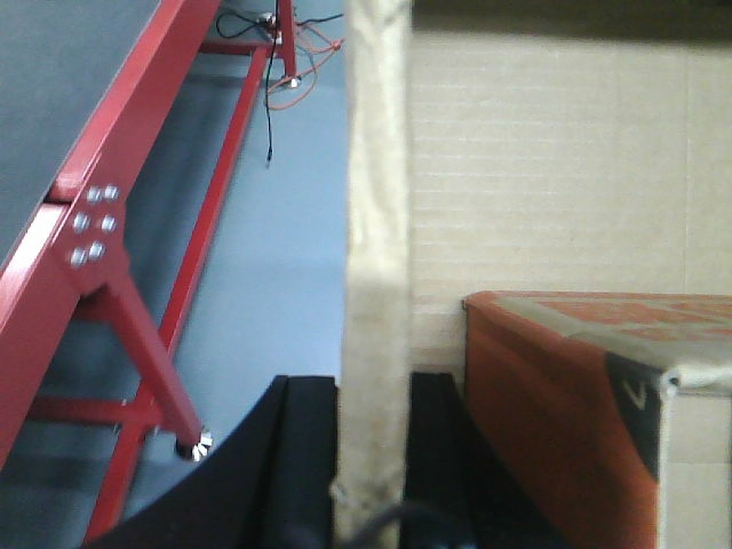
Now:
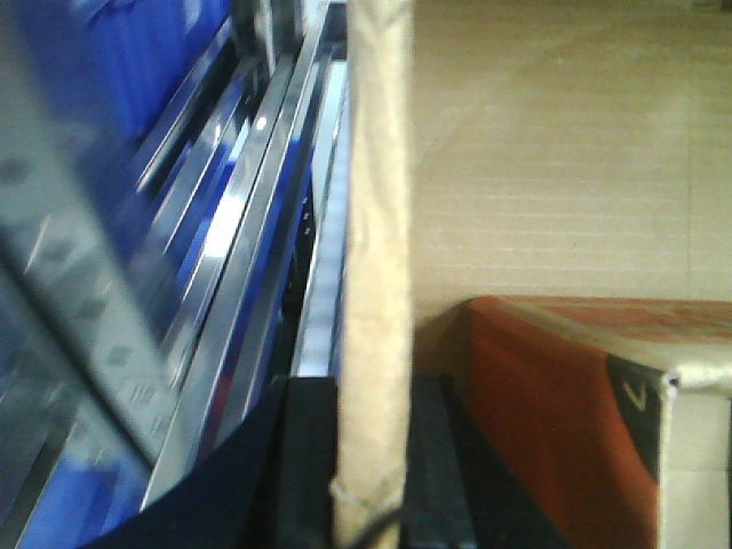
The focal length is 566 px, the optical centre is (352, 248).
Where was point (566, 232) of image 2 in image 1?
[563, 225]
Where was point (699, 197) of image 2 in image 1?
[696, 190]
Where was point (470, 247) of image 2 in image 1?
[467, 240]
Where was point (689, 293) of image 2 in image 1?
[684, 286]
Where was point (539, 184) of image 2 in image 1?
[536, 177]
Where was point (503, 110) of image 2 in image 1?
[502, 101]
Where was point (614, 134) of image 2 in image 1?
[613, 126]
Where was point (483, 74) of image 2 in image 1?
[481, 65]
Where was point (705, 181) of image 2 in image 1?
[702, 174]
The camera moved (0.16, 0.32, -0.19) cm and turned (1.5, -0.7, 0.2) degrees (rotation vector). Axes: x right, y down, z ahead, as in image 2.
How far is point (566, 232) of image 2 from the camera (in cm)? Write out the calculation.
In image 1: (563, 225)
Lens distortion: small
Without the rotation = (563, 225) rotated by (-1.5, 0.7, -0.2) degrees = (571, 239)
Disparity in y = 239 - 232 = 7 px, too small to triangulate
Depth ≈ 25.7 cm
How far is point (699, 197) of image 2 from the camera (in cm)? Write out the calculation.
In image 1: (696, 190)
Lens distortion: small
Without the rotation = (696, 190) rotated by (-1.5, 0.7, -0.2) degrees = (705, 203)
Disparity in x = 705 - 699 = 6 px, too small to triangulate
Depth ≈ 26.2 cm
